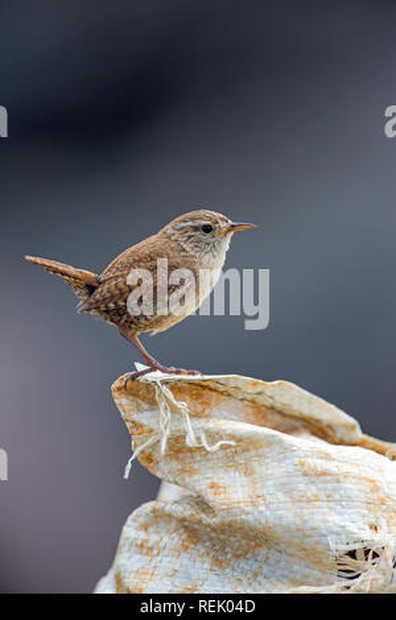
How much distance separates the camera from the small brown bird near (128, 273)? Around 34.5 cm.
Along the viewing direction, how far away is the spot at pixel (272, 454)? It's 33.1 cm away.
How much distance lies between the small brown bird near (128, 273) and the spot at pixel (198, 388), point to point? Estimated: 5.2 cm.
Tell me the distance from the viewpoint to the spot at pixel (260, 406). Looks like 36.7 cm.
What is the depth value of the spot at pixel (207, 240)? I'd say 35.9 cm.
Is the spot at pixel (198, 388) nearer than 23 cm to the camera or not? No.
